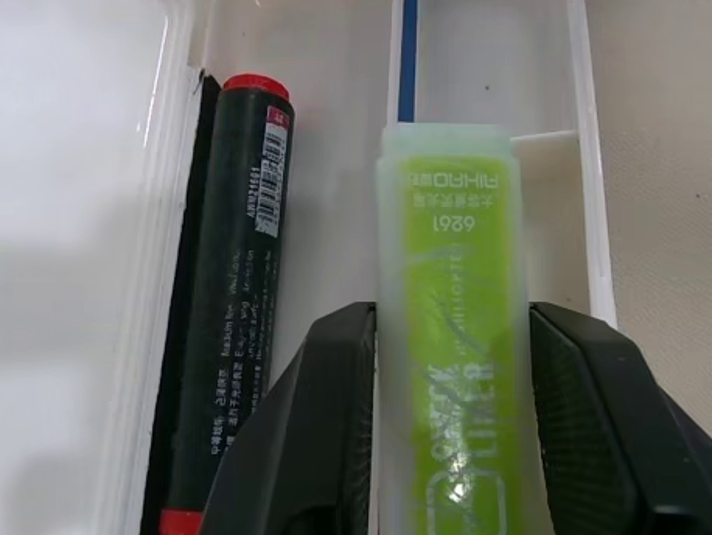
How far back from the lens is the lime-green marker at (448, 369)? 0.091m from the camera.
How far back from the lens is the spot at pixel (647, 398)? 0.066m from the camera.
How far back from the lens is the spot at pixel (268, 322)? 0.139m from the camera.
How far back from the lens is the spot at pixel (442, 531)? 0.085m from the camera.
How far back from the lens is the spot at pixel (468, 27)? 0.157m from the camera.
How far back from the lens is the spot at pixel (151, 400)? 0.135m from the camera.
